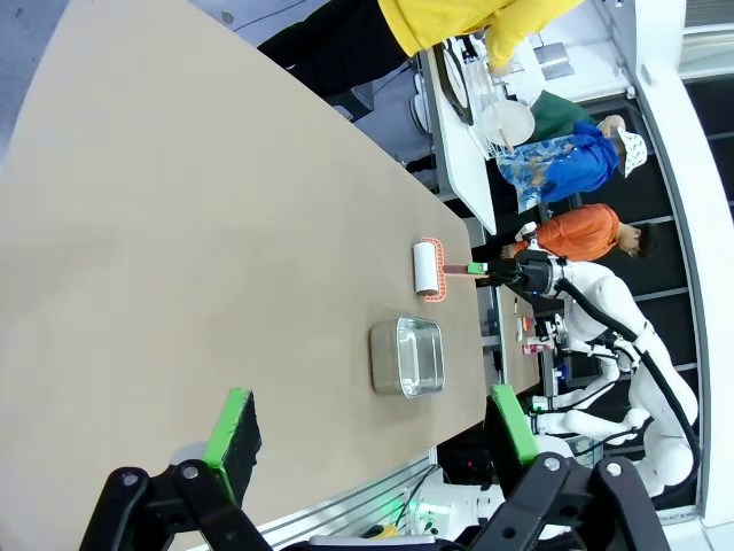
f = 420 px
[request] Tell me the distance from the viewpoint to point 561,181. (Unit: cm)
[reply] Roughly 195.9 centimetres from the viewpoint.
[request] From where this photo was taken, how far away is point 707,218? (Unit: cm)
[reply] 294.1 centimetres, roughly.
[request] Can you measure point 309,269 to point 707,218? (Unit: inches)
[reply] 161.5 inches
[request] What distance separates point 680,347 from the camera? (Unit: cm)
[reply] Point 680,347 sits about 320.5 centimetres away.
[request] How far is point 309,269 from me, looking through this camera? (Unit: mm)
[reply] 537 millimetres or so.
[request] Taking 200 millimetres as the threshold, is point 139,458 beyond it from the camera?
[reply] yes
